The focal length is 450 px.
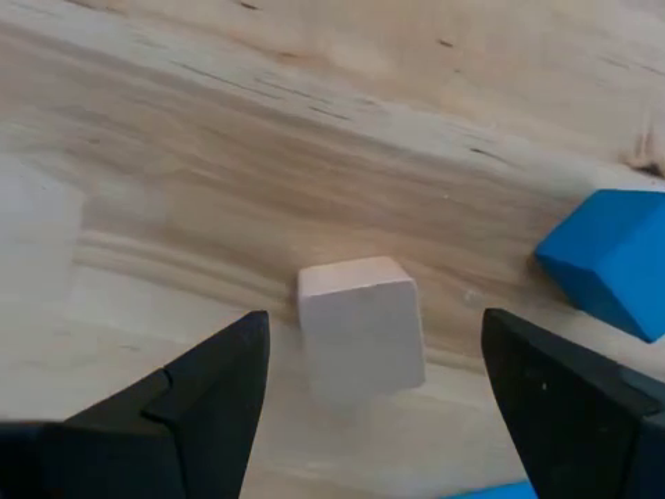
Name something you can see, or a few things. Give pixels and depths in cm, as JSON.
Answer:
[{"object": "tan cube", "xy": [359, 329], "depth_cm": 11.8}, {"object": "blue cube", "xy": [636, 261], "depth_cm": 11.6}]

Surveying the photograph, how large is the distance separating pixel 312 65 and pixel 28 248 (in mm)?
99

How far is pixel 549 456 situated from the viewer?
7.8 centimetres

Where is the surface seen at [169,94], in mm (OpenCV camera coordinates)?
(-46, -44, 128)

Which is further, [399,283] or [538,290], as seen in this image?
[538,290]

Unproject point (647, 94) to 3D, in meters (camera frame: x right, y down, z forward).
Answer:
(0.099, -0.048, 0.138)

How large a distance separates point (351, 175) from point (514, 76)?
0.058 metres

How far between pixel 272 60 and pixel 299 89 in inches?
0.44

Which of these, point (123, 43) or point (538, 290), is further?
point (538, 290)

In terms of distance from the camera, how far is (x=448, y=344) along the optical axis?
0.481ft

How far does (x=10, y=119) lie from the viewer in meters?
0.126

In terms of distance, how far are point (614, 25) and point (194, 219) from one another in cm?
13.9

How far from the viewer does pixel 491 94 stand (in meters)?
0.135

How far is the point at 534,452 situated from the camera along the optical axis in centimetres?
8.3

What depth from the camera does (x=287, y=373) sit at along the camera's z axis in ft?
0.473

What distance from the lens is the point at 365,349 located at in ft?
0.393

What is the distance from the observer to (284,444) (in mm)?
148
